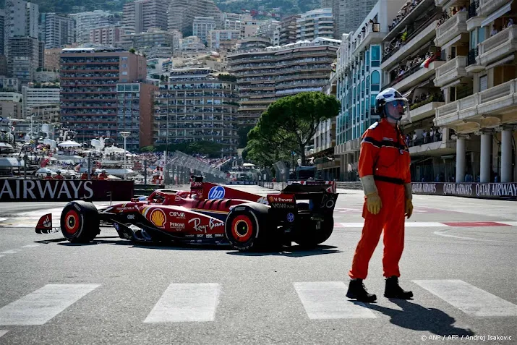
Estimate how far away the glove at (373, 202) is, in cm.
650.0
